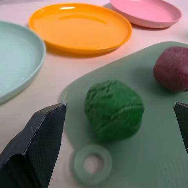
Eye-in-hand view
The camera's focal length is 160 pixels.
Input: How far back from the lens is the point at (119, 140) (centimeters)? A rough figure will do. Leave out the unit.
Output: 16
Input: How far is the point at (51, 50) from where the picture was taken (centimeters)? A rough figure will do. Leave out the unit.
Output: 26
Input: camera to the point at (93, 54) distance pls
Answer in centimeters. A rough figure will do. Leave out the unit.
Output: 27
